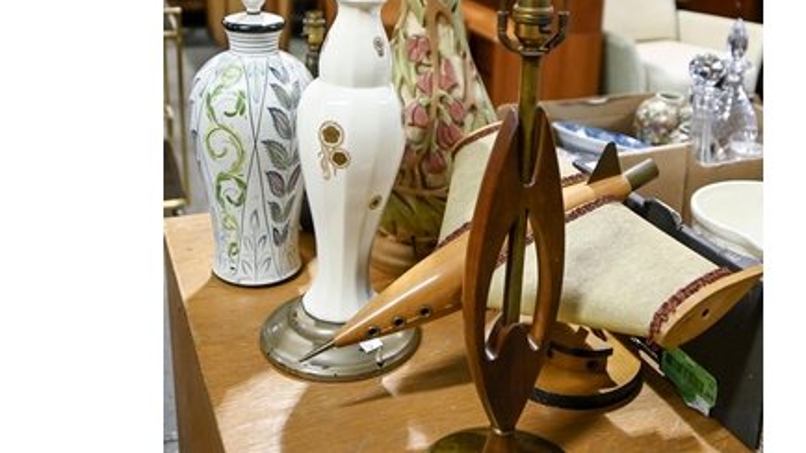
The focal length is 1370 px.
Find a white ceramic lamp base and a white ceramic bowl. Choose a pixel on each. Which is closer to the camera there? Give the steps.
White ceramic lamp base: at (344, 192), depth ≈ 130.9 cm
White ceramic bowl: at (730, 214), depth ≈ 160.7 cm
Comparison: 130.9 < 160.7
Closer to the camera: white ceramic lamp base
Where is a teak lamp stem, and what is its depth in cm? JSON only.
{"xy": [502, 214], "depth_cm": 113.2}
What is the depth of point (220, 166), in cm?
139.3
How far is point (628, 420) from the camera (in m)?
1.298
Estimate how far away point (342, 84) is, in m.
1.300
